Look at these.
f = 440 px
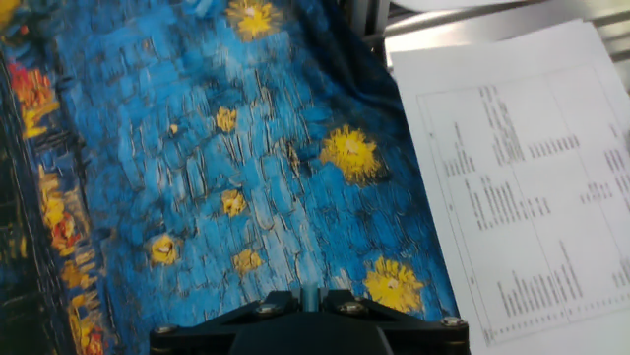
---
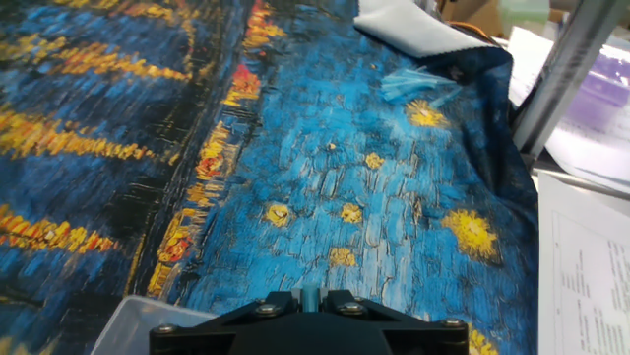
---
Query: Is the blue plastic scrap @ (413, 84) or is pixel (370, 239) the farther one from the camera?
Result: The blue plastic scrap @ (413, 84)
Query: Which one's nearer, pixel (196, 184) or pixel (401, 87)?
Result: Pixel (196, 184)
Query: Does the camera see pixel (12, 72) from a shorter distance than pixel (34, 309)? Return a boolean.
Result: False
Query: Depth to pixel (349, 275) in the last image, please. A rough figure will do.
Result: 38 cm
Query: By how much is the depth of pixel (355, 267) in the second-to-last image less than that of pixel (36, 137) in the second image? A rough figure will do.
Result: 7 cm
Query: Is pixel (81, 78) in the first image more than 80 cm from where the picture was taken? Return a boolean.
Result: False
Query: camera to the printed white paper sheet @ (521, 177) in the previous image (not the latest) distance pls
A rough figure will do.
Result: 39 cm
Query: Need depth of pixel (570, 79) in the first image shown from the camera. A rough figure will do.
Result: 42 cm
